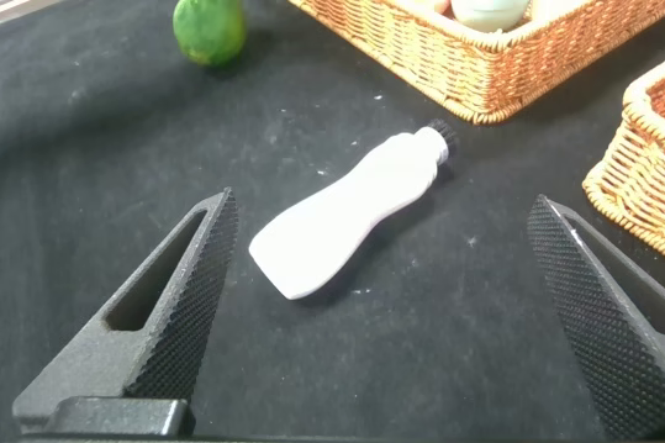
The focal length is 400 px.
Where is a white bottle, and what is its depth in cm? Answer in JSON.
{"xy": [307, 242], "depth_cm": 22.5}
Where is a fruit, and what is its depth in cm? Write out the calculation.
Location: (209, 22)
Edges: (174, 32), (244, 32)
Size in the image = 244 - 174 = 70 px
Real size: about 6.3 cm
Depth = focal length * real size / size in the image = 400 * 6.3 / 70 = 36.0 cm
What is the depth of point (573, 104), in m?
0.300
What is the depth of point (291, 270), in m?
0.221
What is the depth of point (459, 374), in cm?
19.9
